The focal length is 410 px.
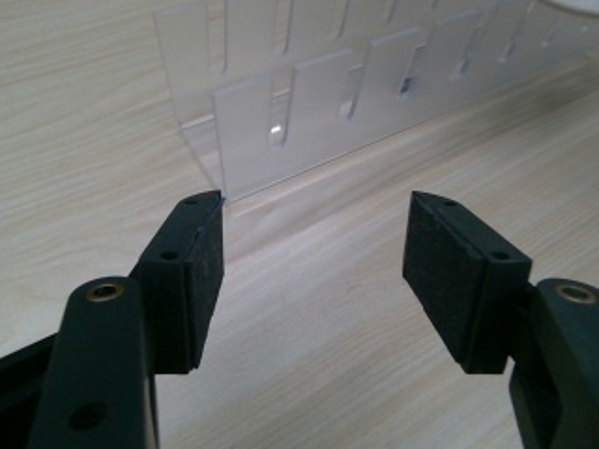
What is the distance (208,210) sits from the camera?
10.0 cm

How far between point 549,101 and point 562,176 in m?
0.067

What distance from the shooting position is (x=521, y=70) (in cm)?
26.4

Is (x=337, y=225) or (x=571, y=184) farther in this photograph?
(x=571, y=184)

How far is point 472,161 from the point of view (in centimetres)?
23.3

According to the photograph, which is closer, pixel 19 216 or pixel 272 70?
pixel 19 216

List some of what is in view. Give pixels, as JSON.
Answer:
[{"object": "clear plastic rack", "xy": [332, 92]}]

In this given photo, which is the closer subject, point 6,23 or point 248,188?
point 248,188

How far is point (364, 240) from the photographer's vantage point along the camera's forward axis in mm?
198

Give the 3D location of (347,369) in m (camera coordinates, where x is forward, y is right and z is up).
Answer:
(0.162, 0.019, -0.058)

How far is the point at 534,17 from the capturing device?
0.226 m

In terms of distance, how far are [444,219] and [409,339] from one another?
93mm

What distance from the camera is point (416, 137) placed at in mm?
241

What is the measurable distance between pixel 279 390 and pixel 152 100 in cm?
18.7

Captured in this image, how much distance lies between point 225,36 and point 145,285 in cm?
16.9

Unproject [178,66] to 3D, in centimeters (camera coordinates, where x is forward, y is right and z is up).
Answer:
(20.3, -6.1, 8.0)

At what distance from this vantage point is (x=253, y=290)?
0.587ft

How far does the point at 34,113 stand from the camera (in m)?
0.235
